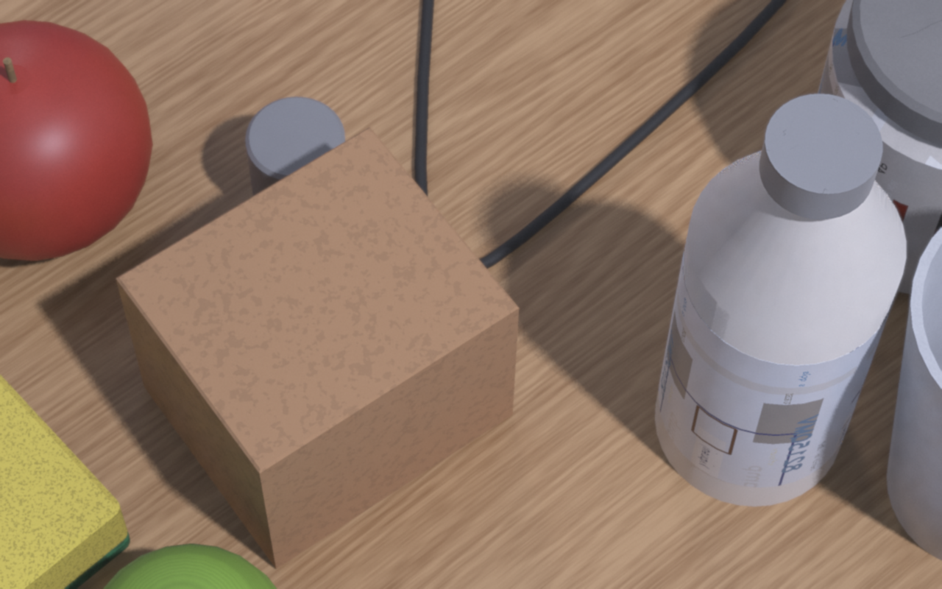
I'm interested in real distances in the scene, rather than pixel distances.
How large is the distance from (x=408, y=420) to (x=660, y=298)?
0.11 metres

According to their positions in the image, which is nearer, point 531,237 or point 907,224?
point 907,224

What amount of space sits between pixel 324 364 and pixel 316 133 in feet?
0.34

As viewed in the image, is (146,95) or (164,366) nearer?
(164,366)

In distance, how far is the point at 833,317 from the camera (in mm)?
619

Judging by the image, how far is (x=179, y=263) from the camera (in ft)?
2.22

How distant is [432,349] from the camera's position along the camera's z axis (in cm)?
66.5

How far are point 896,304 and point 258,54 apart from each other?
23.3 centimetres

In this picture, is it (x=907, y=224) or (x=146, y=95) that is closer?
(x=907, y=224)

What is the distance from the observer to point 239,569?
26.00 inches

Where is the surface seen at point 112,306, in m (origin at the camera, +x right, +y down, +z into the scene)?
(-0.116, 0.004, 0.754)

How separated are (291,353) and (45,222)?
10.3 cm

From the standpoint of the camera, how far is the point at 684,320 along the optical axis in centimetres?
65.9

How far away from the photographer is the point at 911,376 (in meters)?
0.64

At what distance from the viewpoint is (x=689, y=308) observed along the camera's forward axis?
64.8 cm

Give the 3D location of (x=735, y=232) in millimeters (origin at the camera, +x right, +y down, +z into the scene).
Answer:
(70, -17, 616)

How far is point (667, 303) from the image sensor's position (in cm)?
75.6
